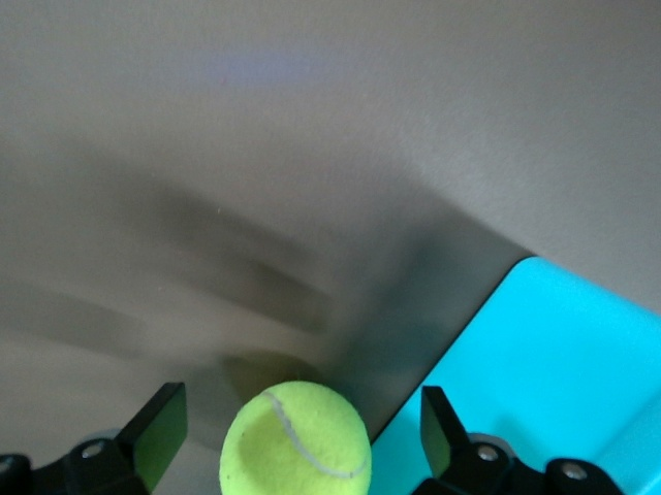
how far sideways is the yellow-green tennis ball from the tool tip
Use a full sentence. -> Centering the tool tip on the yellow-green tennis ball calls for a sideways translation of 3 mm left.
